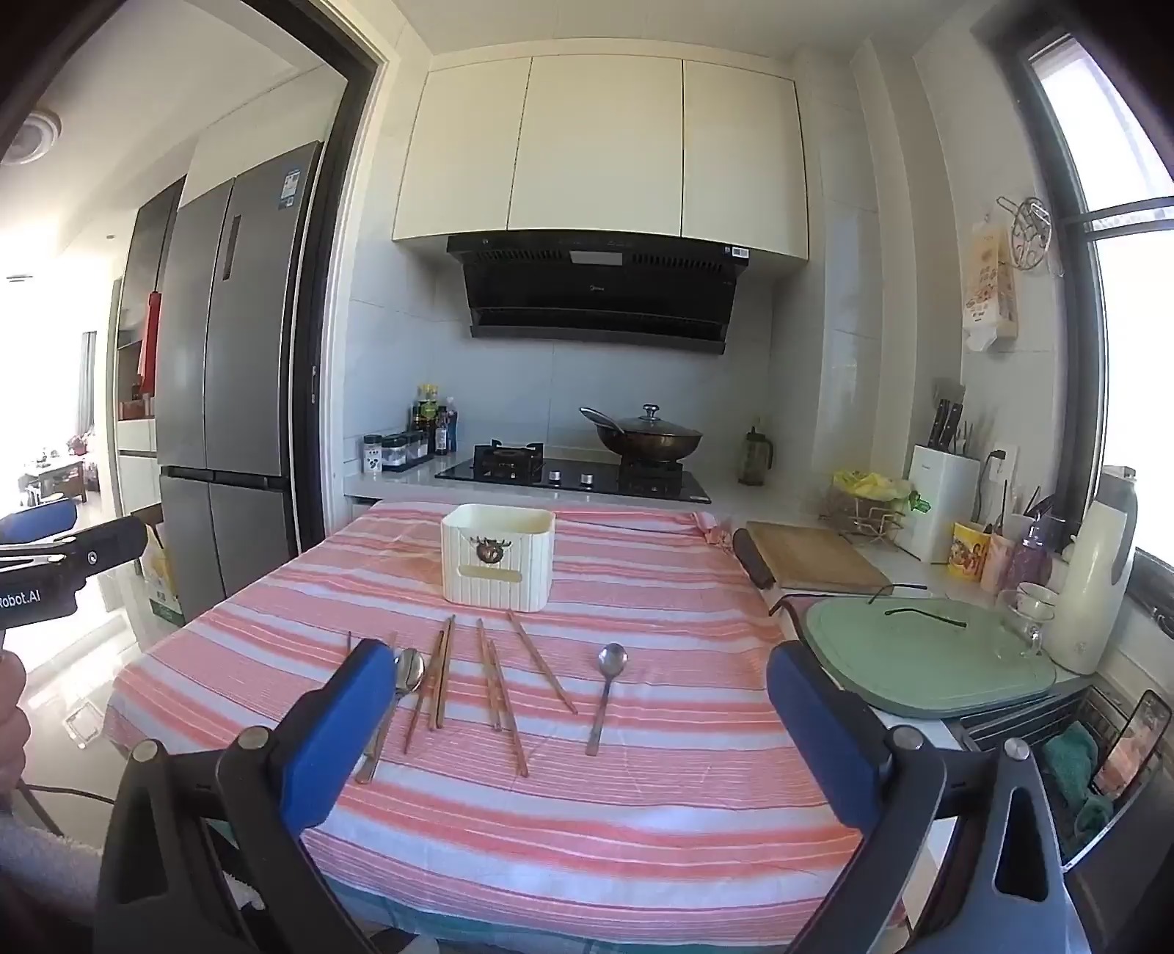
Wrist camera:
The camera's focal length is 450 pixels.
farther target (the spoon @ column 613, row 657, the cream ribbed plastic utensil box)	cream ribbed plastic utensil box
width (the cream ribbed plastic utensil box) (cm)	16.4
